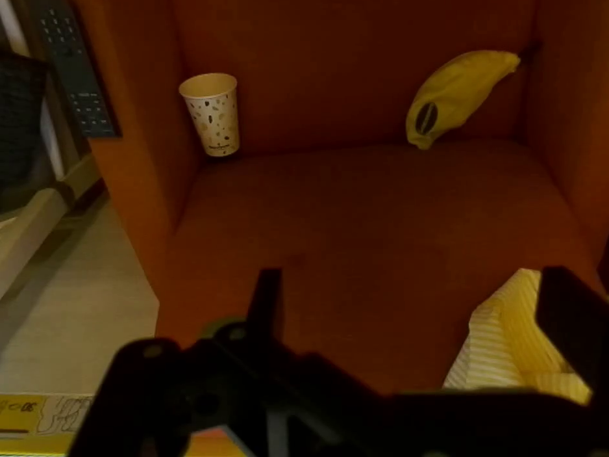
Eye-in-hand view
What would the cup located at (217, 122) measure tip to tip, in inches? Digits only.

5.2

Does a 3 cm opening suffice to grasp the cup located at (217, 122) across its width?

No

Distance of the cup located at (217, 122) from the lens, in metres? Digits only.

0.740

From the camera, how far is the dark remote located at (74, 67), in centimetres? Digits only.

55.1

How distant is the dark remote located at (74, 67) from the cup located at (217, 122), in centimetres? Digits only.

22.6

